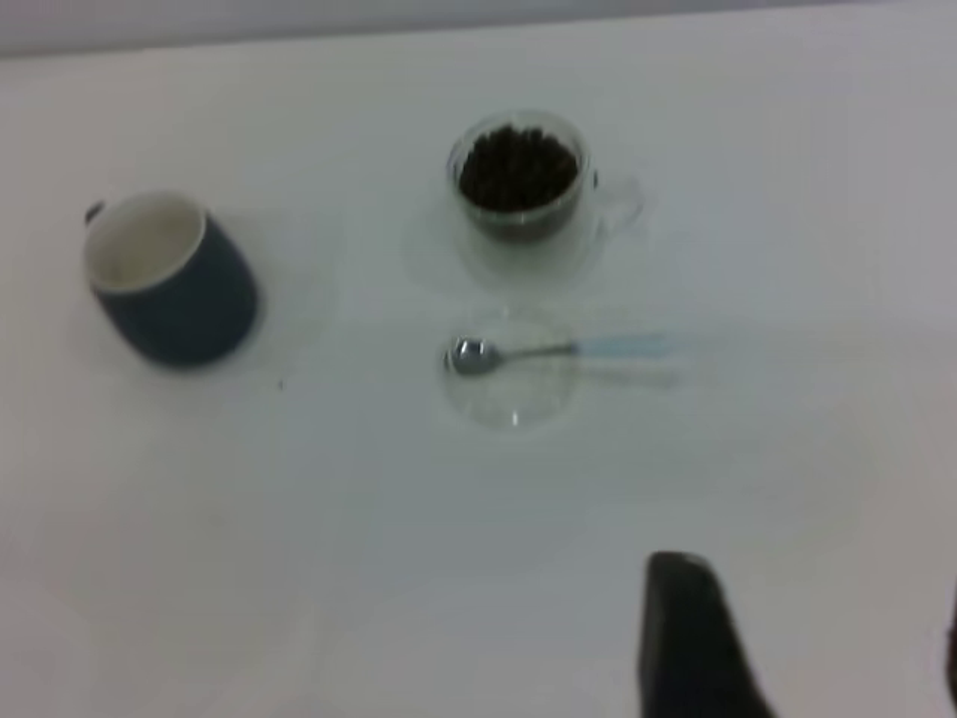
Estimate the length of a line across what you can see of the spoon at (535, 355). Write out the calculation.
Actual span: about 13.7 cm
Opposite edges: (444, 357), (667, 353)
Span in pixels = sqrt((667 - 444)^2 + (357 - 353)^2) = 223 px
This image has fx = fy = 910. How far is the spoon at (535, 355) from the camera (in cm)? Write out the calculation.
Depth = focal length * actual span / span in pixels = 910 * 13.7 / 223 = 55.9 cm
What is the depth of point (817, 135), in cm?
61.9
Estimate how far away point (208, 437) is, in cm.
57.0
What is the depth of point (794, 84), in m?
0.646
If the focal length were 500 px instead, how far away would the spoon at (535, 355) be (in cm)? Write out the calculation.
Depth = focal length * actual span / span in pixels = 500 * 13.7 / 223 = 30.7 cm
